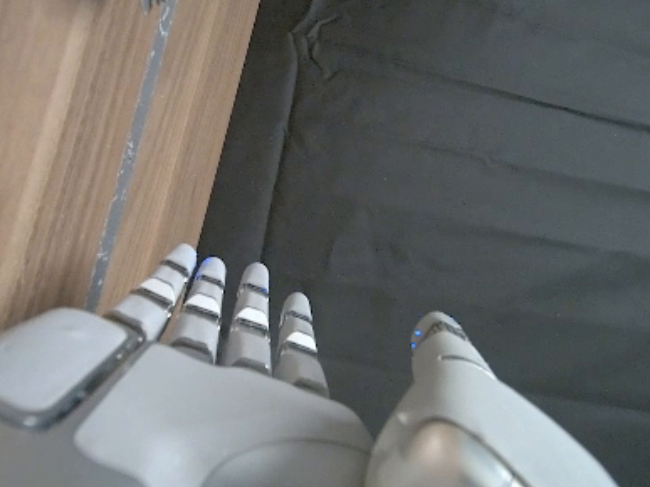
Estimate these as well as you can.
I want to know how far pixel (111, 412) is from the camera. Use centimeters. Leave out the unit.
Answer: 5.5
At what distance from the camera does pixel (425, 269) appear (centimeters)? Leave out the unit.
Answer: 53.2
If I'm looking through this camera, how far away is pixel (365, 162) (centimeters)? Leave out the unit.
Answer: 53.3
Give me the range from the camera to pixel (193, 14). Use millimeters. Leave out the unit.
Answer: 304
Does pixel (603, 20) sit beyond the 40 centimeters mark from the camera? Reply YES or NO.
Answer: YES
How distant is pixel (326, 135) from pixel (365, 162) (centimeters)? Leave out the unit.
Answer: 6.3
